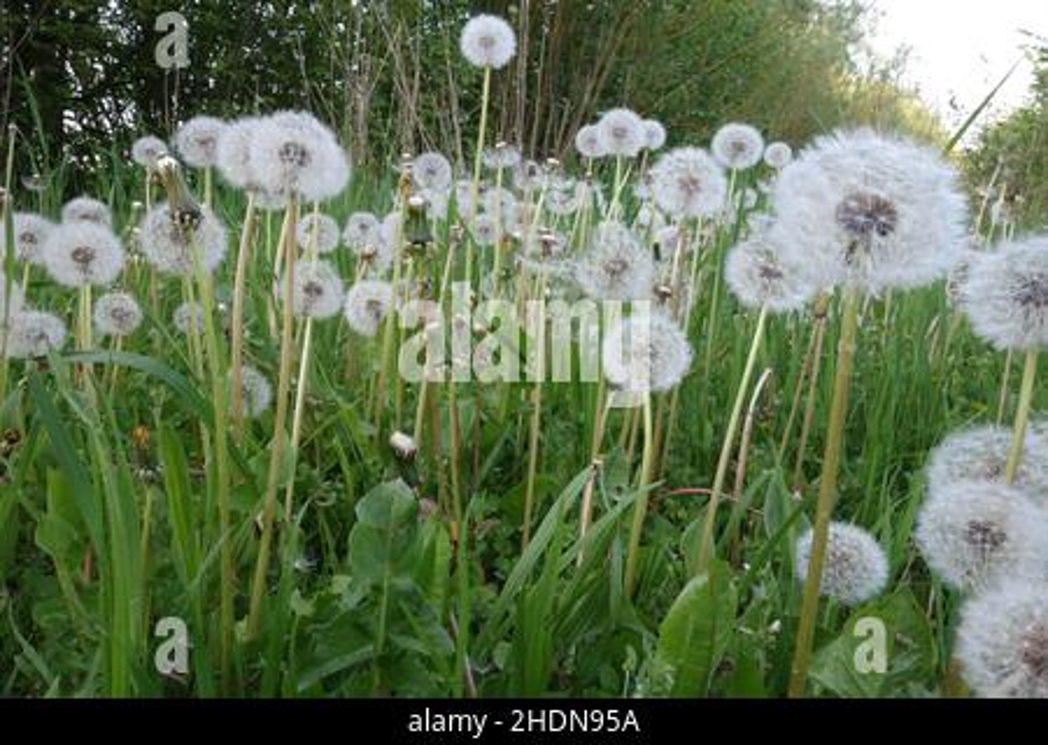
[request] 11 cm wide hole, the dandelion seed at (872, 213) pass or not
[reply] Yes
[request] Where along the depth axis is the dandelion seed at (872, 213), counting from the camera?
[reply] 41.1 cm
